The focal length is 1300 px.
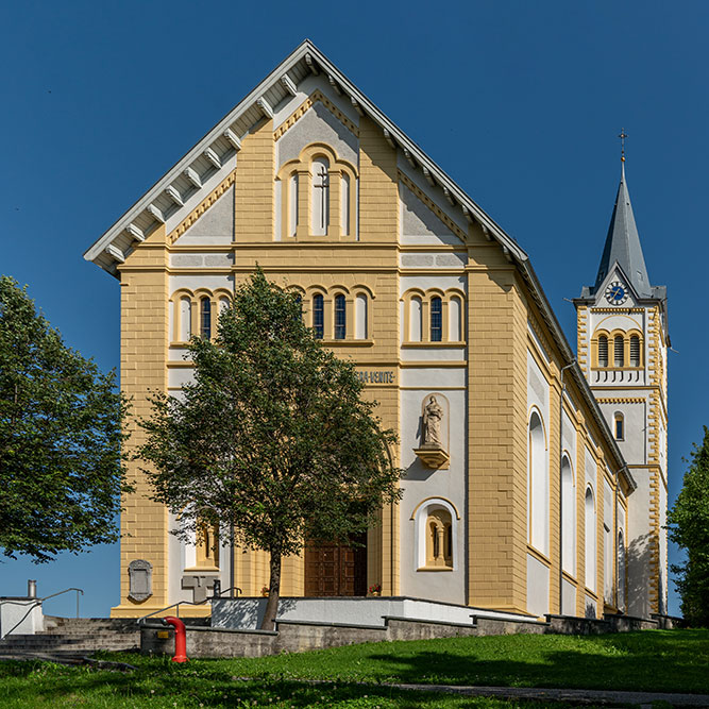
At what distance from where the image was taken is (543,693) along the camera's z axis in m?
19.9

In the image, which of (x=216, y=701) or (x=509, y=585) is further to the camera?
(x=509, y=585)

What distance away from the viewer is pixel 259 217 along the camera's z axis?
139ft

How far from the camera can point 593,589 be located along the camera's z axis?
6562 centimetres

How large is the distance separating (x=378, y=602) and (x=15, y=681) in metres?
14.7

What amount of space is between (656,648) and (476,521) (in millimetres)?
9453

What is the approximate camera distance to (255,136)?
43.1 metres

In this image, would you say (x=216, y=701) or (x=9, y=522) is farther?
(x=9, y=522)

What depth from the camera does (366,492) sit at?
34.3 metres

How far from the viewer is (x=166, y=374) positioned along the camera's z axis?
41531 mm

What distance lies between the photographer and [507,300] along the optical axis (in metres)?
41.5

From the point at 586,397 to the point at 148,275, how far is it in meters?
25.2

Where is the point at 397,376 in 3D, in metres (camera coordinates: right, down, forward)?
(1.34, 0.70, 40.94)

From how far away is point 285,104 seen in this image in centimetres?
4338

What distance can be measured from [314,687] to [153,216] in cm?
2518

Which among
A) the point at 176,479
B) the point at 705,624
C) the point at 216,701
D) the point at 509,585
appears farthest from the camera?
the point at 705,624

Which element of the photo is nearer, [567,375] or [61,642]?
[61,642]

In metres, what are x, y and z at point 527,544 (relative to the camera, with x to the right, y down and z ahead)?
(5.73, 6.29, 42.94)

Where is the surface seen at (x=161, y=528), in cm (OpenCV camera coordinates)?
(-604, 544, 4050)

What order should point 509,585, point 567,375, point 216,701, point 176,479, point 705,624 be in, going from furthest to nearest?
point 705,624 > point 567,375 > point 509,585 > point 176,479 > point 216,701

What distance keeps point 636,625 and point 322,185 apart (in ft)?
61.9

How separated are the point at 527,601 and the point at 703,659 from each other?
14.7m

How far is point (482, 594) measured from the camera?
3950cm
